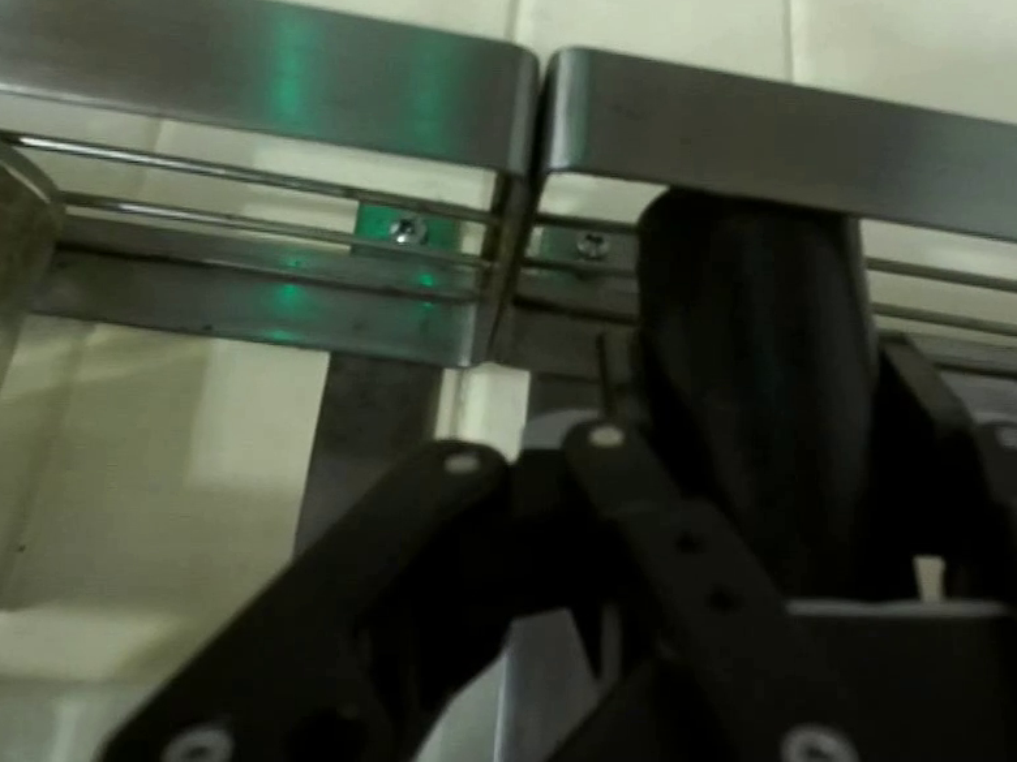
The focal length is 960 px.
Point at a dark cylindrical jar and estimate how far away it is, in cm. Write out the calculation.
Position in the image: (756, 347)
Edges: (639, 388), (874, 397)
Apparent size = √((874 − 639)² + (397 − 388)²) = 235 px
Actual size ≈ 3.5 cm
Distance = focal length × actual size / apparent size = 960 × 3.5 / 235 = 14.3 cm
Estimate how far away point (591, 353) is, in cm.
22.3
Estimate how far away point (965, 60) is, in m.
0.294
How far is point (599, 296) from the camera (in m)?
0.221
